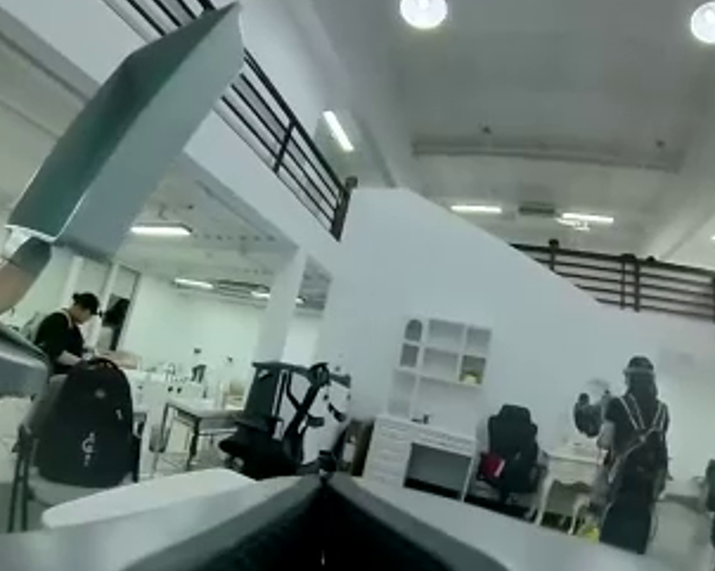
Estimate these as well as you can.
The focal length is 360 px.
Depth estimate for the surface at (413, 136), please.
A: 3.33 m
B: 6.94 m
B
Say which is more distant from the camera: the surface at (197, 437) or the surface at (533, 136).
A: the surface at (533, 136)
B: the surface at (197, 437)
A
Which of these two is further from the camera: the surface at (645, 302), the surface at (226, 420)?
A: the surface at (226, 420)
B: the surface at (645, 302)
B
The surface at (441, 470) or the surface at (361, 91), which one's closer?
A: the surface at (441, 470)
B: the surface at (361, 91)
A
